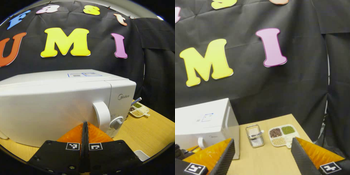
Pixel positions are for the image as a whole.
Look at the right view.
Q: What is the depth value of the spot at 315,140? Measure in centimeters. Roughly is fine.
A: 111 centimeters
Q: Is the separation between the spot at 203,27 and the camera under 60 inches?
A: yes
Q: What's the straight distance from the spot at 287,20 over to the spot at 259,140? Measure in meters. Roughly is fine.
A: 0.92 meters
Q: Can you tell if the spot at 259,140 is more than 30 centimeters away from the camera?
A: yes
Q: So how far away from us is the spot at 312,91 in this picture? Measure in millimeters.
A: 883 millimeters
